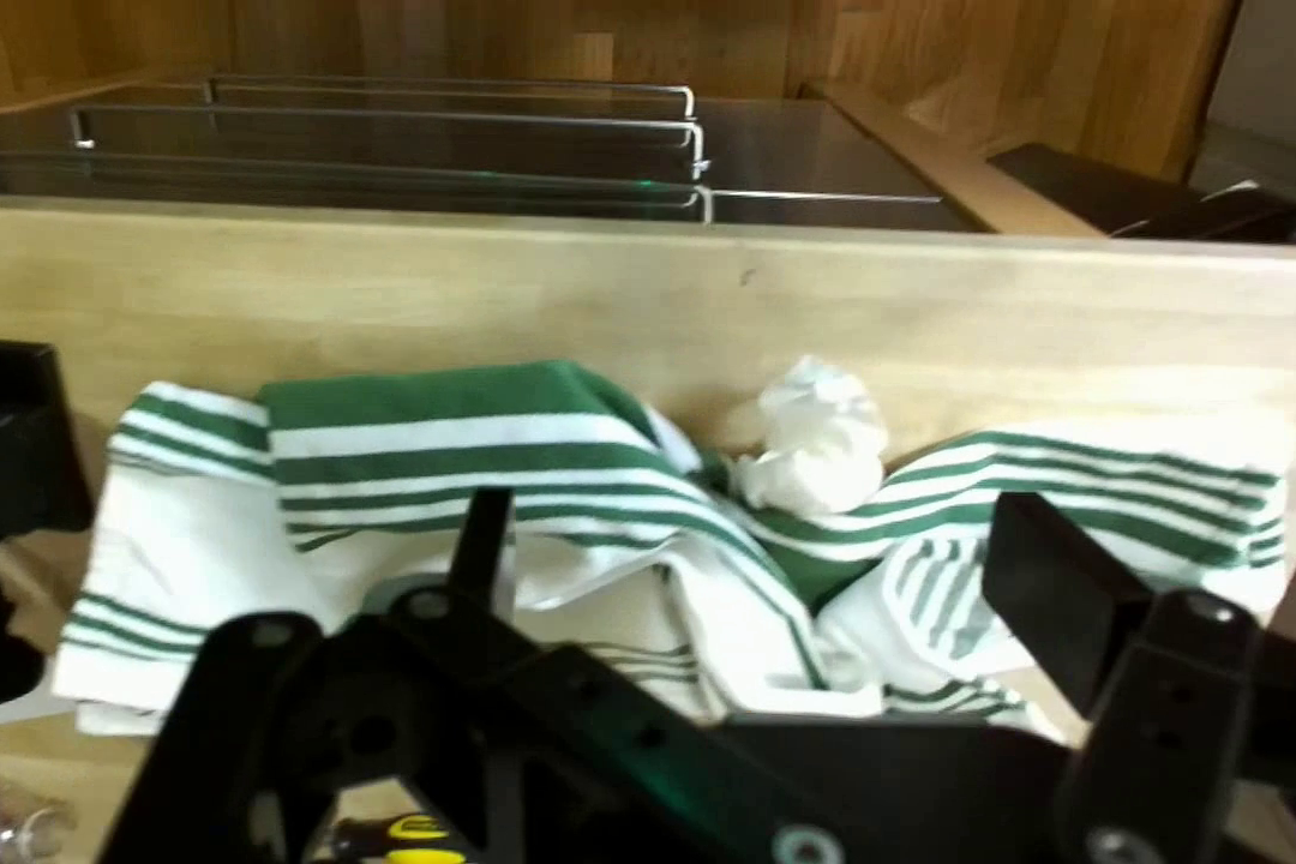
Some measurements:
From where the picture was taken, the striped towel located at (478,463) is about 36.6 centimetres away.
For the crumpled napkin located at (817,441), the width is 5.7 centimetres.
The direct distance between the striped towel located at (478,463) and the crumpled napkin located at (817,441) works out to 14.3 centimetres.
